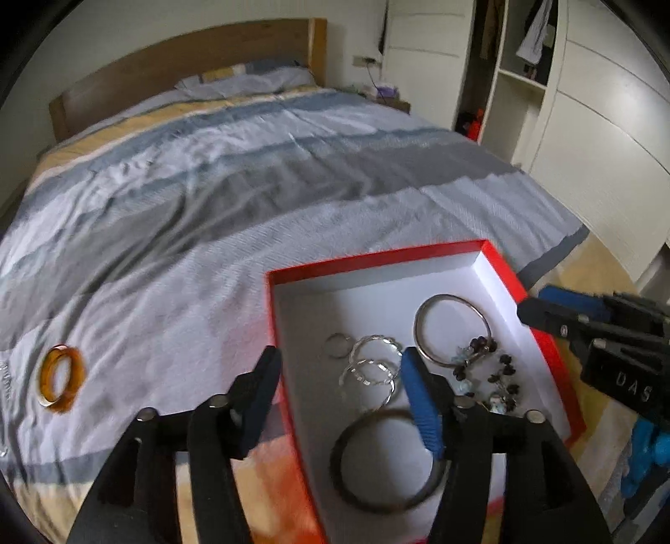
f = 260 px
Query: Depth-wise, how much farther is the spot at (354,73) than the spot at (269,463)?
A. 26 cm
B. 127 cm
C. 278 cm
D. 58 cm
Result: B
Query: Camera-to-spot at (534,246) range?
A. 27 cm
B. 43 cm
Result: A
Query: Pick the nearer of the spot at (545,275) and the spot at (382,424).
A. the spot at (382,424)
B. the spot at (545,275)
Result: A
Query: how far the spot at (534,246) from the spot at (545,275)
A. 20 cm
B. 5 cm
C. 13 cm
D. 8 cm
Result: B
